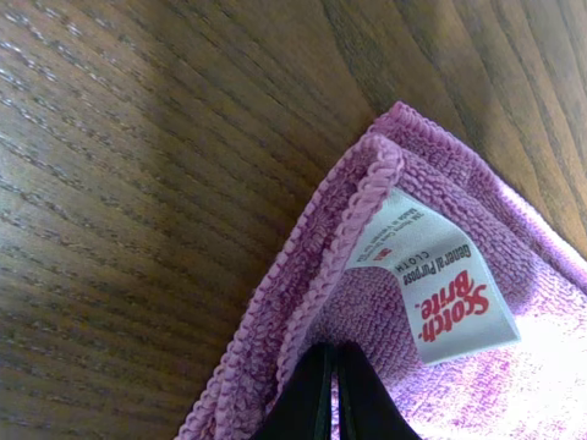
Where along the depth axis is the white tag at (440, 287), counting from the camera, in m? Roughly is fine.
0.09 m.

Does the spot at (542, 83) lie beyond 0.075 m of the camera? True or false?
True.

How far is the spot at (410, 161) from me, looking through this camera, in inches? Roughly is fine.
4 in.

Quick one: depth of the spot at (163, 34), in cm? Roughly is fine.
7 cm.

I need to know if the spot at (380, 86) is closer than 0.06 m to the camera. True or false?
False.

